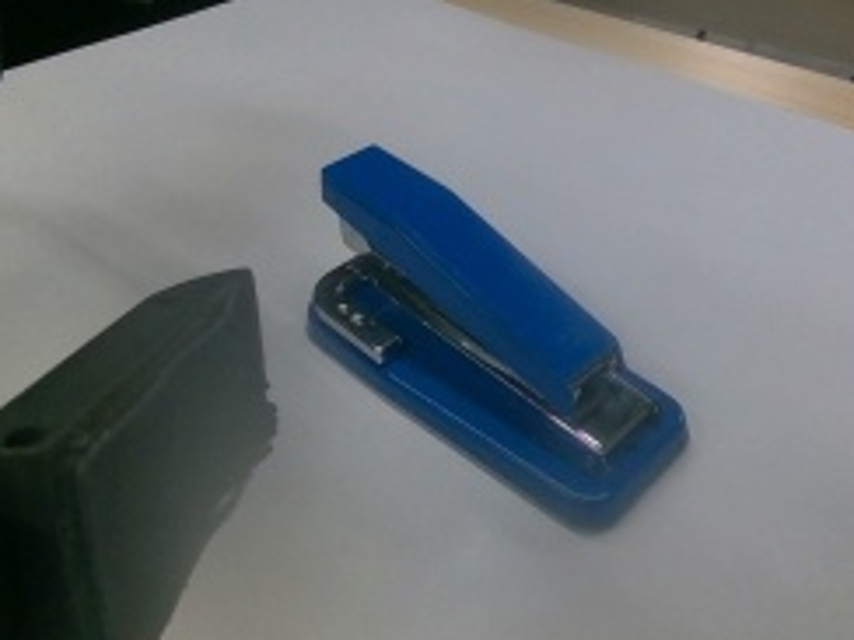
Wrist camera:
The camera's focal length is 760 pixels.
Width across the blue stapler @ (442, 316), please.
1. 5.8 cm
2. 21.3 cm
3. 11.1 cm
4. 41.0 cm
1
